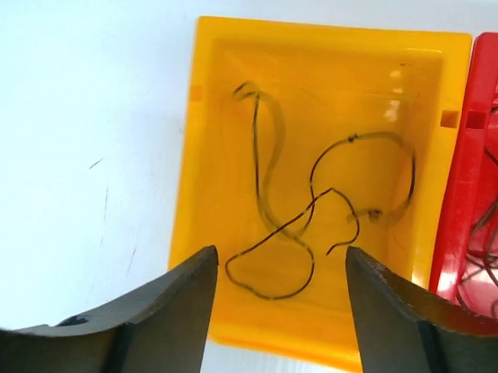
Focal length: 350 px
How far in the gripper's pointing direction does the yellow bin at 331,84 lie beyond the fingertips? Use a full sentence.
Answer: Measured along the approach axis, the fingertips are short of the yellow bin at 331,84 by 10.6 centimeters.
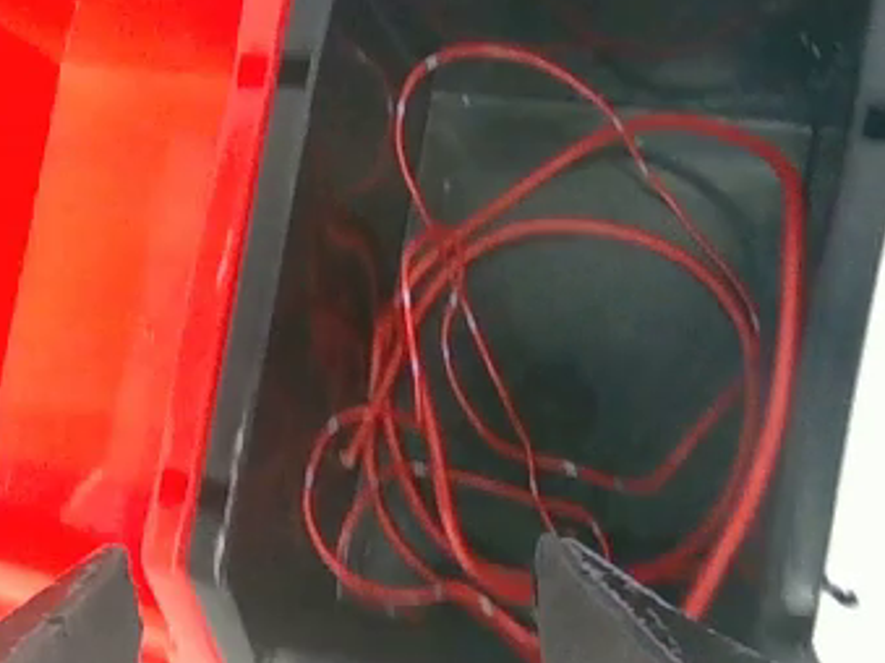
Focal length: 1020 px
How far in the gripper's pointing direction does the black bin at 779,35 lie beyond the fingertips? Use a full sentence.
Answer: Measured along the approach axis, the fingertips are short of the black bin at 779,35 by 11.5 centimeters.
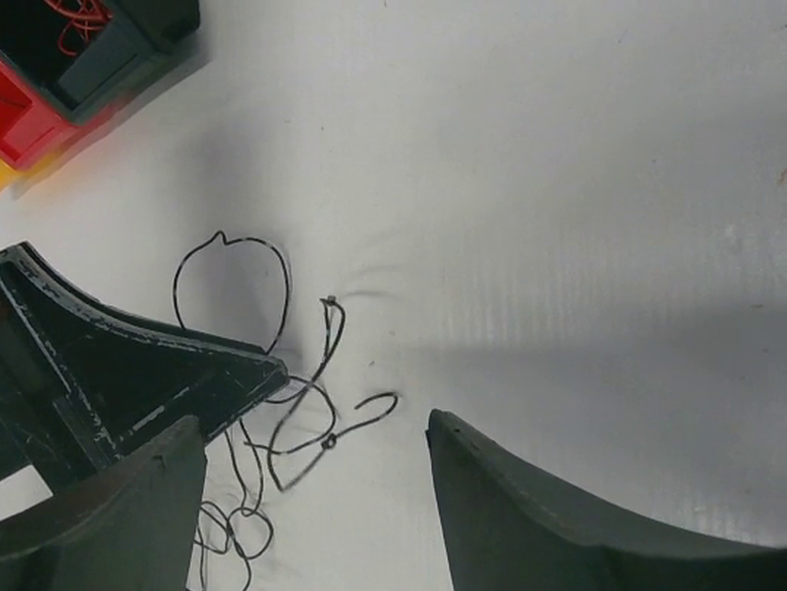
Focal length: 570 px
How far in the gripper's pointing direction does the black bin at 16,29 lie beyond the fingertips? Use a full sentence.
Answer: Measured along the approach axis, the fingertips are short of the black bin at 16,29 by 27.2 centimeters.
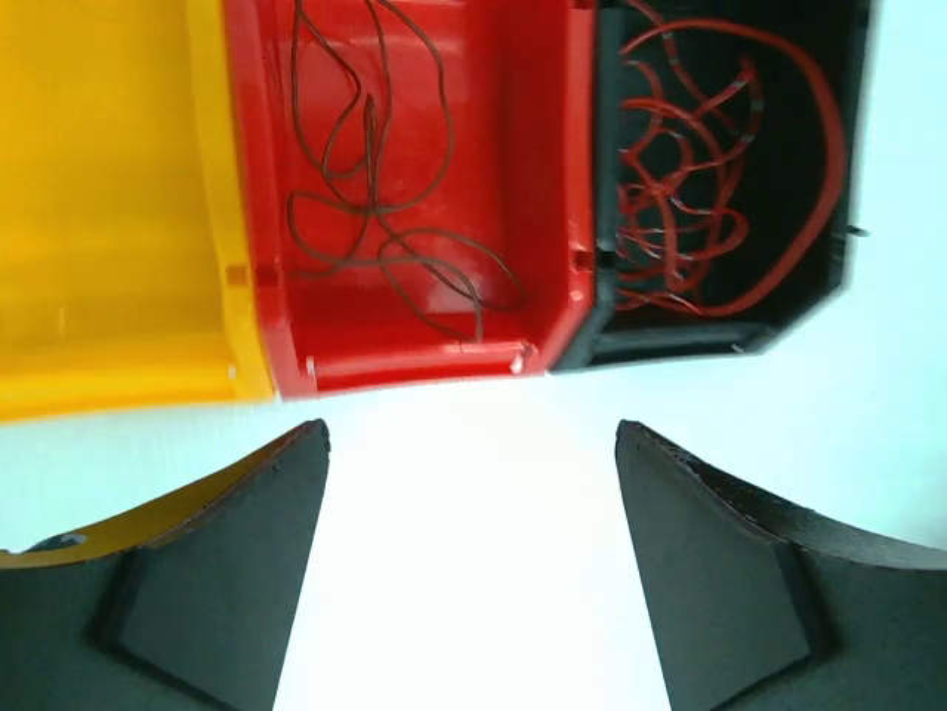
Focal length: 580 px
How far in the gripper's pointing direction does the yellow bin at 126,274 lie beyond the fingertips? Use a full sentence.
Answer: Measured along the approach axis, the fingertips are short of the yellow bin at 126,274 by 10.4 centimeters.
